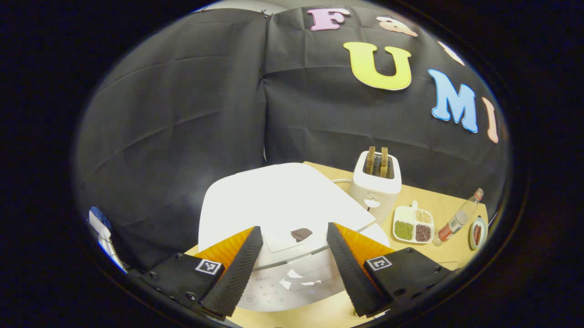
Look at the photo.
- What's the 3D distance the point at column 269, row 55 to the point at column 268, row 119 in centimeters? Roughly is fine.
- 41 cm.
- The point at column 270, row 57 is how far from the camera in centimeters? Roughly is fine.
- 54 cm.
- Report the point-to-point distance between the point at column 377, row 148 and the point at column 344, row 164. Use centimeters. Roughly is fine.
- 17 cm.
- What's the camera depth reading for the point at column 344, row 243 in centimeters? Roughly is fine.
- 10 cm.
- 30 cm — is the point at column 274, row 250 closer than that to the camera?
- Yes.
